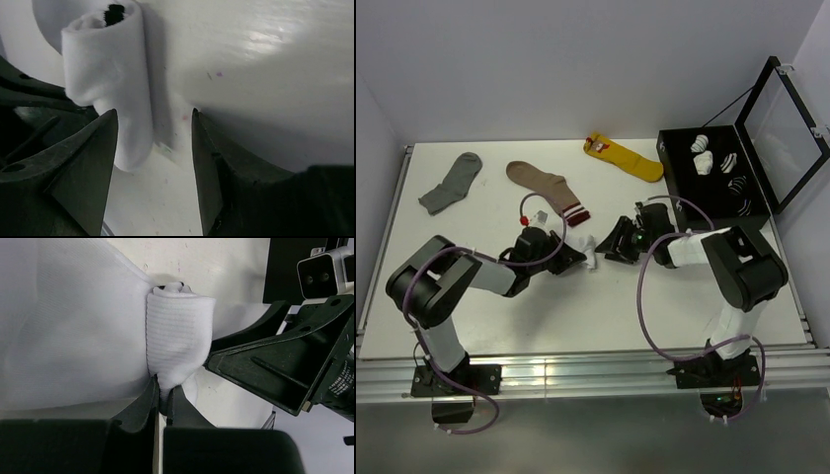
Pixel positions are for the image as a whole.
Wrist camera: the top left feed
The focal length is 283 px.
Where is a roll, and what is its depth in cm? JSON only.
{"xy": [108, 66], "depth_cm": 14.9}
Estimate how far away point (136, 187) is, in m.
0.253
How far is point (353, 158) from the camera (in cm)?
9.2
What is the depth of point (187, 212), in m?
0.194
